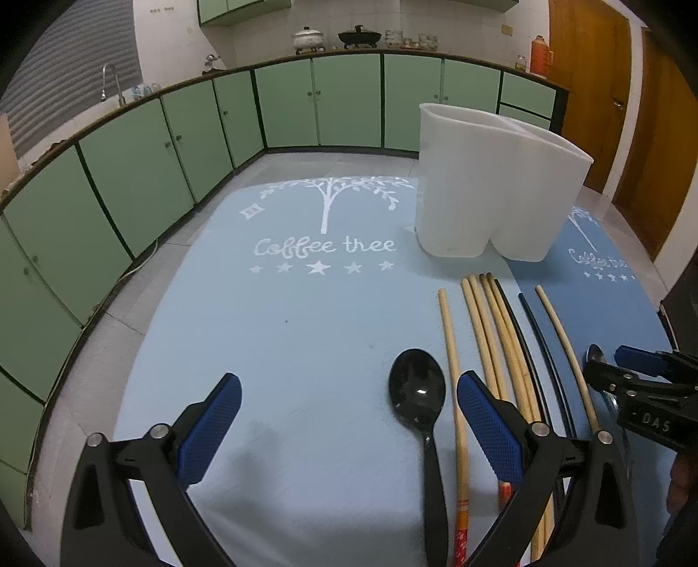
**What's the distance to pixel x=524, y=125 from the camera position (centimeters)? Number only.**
16.8

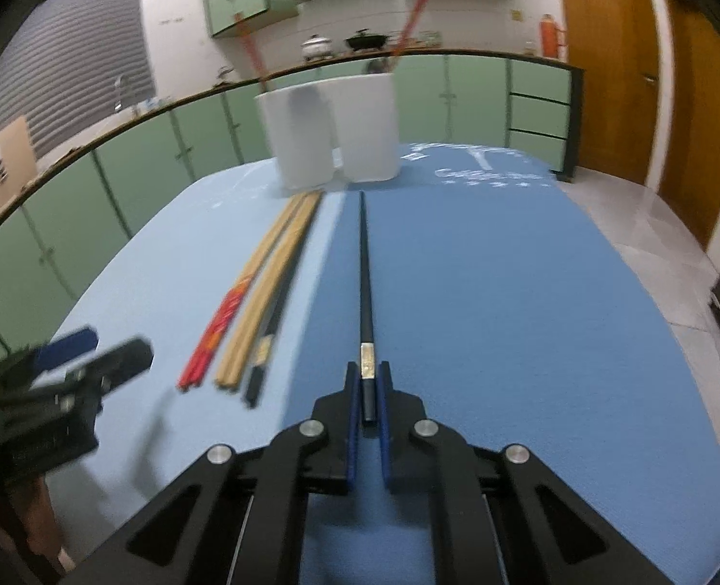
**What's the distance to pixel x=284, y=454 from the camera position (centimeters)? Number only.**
6.5

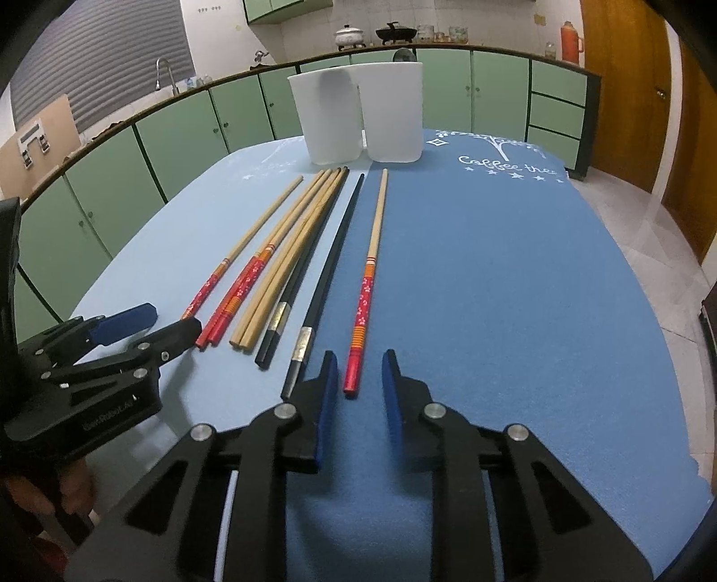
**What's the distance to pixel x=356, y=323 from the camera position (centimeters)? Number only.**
14.0

